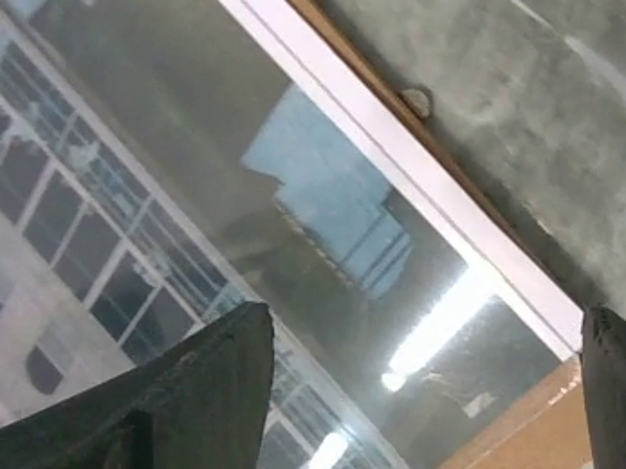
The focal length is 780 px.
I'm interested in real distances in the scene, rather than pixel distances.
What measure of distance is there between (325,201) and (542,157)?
2.43 inches

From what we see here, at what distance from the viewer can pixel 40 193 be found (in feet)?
0.911

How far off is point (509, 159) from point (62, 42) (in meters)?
0.145

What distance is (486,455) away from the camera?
0.672 feet

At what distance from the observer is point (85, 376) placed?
11.55 inches

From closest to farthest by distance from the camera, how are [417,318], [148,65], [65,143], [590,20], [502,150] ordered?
[590,20]
[502,150]
[417,318]
[148,65]
[65,143]

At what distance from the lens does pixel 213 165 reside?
0.754 feet

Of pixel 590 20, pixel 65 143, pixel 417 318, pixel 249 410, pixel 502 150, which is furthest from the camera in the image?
pixel 65 143

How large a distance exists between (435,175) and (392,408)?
0.231 feet

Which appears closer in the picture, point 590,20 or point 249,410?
point 249,410

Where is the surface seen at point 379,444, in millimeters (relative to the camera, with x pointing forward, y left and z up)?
(225, -20, -60)

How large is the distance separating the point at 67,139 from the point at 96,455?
19.3cm

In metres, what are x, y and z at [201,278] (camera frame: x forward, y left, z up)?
(0.247, 0.032, -0.013)

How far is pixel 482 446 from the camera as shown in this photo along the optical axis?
0.205 meters

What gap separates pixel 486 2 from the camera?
0.563ft

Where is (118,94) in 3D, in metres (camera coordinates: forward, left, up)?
(0.243, 0.056, 0.041)

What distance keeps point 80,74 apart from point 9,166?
2.04 inches

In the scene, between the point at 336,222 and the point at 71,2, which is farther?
the point at 71,2

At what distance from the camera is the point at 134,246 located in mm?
259

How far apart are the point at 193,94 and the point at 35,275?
0.106 metres

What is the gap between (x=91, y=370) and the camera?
29.1 cm

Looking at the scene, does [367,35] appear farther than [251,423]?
Yes

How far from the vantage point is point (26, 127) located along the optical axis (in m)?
0.271
